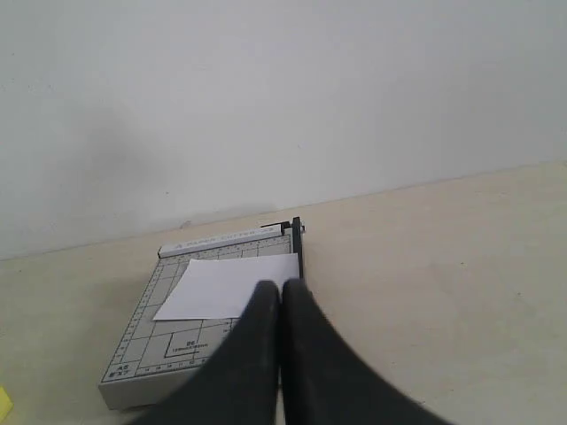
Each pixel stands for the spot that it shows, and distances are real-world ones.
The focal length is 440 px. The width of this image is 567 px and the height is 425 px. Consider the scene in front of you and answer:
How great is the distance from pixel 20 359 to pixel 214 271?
9.45 inches

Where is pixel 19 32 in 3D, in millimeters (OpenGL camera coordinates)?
(-358, 221, -602)

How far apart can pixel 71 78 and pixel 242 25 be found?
25.8 cm

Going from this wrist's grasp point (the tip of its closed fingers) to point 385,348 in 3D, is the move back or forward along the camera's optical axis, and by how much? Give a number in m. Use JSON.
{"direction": "forward", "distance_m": 0.278}

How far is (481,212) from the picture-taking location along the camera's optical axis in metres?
0.579

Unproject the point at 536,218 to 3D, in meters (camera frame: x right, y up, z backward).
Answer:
(0.311, -0.030, -0.540)

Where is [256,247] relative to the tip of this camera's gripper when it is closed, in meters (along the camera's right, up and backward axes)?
(-0.031, -0.035, -0.421)

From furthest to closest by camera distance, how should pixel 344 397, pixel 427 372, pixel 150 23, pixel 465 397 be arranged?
1. pixel 150 23
2. pixel 427 372
3. pixel 465 397
4. pixel 344 397

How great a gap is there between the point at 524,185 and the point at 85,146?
649mm

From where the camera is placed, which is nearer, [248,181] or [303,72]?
[303,72]

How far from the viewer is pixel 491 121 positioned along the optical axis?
25.35 inches

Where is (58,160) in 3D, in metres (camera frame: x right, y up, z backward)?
(-0.349, 0.051, -0.686)

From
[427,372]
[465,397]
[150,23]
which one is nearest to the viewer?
[465,397]

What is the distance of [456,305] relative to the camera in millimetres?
430

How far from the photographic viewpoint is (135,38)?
602mm

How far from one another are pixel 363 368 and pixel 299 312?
2.3 cm

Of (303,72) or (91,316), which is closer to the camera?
(91,316)

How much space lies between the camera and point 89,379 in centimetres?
44.6

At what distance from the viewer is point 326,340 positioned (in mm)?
85

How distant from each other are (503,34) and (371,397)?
2.115 feet

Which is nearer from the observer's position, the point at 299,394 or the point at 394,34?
the point at 299,394

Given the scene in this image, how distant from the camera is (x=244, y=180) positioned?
2.279 ft

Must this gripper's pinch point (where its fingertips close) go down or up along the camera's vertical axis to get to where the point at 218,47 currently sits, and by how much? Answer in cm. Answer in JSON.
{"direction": "up", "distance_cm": 23.4}

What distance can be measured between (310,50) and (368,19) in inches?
3.36

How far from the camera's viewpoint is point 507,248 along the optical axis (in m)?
0.498

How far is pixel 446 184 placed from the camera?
678 millimetres

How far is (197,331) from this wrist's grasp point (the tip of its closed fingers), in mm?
324
